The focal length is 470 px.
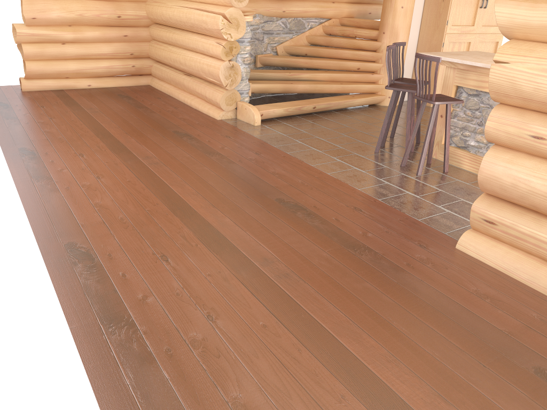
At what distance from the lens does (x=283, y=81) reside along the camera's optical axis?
812 cm

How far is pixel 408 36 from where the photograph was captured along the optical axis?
855cm

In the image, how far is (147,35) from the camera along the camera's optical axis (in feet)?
30.4

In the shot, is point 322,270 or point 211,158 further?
point 211,158

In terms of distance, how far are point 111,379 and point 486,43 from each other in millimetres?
9393

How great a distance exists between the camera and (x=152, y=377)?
246 cm

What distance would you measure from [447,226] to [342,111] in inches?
175

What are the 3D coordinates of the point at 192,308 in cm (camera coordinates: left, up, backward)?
(51, -66, -301)

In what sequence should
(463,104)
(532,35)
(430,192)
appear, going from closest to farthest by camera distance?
1. (532,35)
2. (430,192)
3. (463,104)

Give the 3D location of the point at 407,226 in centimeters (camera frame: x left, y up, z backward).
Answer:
(-120, -19, -425)

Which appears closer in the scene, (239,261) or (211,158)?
(239,261)

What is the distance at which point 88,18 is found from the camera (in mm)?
8532

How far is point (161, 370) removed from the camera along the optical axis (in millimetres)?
2513

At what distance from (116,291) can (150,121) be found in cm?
437

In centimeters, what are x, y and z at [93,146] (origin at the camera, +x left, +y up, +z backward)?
(223, 72, -586)

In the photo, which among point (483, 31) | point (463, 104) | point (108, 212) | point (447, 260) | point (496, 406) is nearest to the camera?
point (496, 406)

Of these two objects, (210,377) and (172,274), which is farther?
(172,274)

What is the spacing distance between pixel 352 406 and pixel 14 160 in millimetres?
4630

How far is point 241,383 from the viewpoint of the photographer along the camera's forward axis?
8.07 feet

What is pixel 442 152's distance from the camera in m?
5.99

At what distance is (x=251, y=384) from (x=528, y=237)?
7.63ft

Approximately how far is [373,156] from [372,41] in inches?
139

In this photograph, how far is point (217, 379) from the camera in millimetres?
2474
